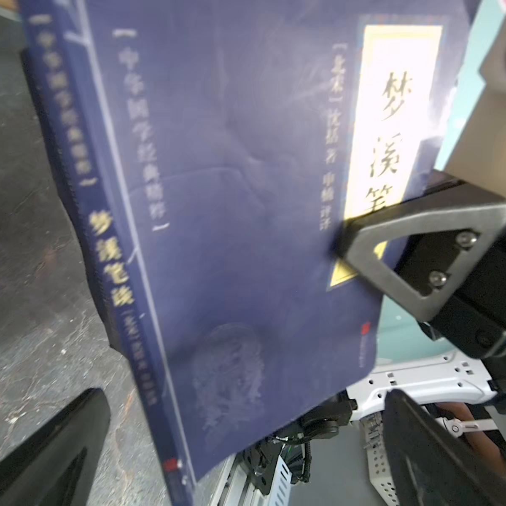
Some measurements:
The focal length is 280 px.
Answer right or left: where is the blue cover at [188, 97] relative to the yellow label in the photo? -> left
Suppose the gripper extends 2 cm forward. Do the fingertips end up beyond the point level with the yellow label? -> No
In the photo, which way is toward the yellow label for the gripper, vertically speaking? -> up
